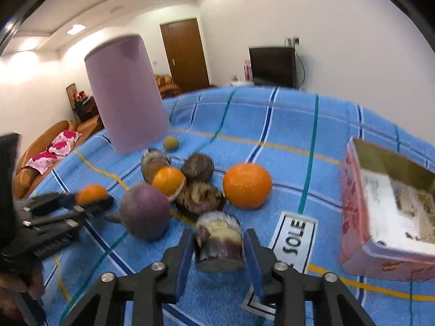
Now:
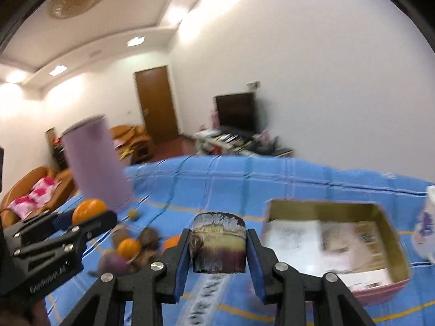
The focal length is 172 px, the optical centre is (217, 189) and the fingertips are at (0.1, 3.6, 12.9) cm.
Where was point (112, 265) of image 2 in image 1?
[143, 204]
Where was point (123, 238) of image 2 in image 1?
[160, 167]
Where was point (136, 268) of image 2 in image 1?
[181, 209]
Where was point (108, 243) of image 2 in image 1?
[140, 175]
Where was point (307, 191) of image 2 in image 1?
[378, 141]
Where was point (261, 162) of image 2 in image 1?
[330, 100]
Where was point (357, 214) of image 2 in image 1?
[420, 182]
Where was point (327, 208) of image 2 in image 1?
[401, 164]
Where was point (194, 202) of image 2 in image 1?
[251, 132]
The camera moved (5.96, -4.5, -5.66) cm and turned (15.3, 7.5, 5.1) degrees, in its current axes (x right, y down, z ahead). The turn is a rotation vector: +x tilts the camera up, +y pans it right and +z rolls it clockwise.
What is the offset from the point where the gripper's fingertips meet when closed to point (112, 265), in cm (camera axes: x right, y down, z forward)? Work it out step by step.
Same point in image 1: (143, 204)
Lens distortion: too large to triangulate
Depth by eye ≈ 16.6 cm
Right of the camera ≈ -12.8 cm
Down from the camera ≈ 9.3 cm
Offset = (right, down, depth) - fingertips = (-12.8, 9.3, 16.6) - (0.1, 3.6, 12.9) = (-12.9, 5.7, 3.7) cm
Between the fingers? no
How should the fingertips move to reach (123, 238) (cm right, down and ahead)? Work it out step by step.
Same point in image 1: (160, 167)
Lens distortion: too large to triangulate
Depth by eye ≈ 23.6 cm
Right of the camera ≈ -15.0 cm
Down from the camera ≈ 7.7 cm
Offset = (right, down, depth) - fingertips = (-15.0, 7.7, 23.6) - (0.1, 3.6, 12.9) = (-15.1, 4.1, 10.7) cm
Between the fingers? no
